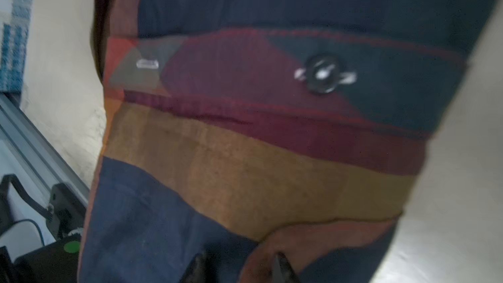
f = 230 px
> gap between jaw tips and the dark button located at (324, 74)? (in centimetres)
The gap from the gripper tips to the dark button located at (324, 74) is around 8.1 centimetres.
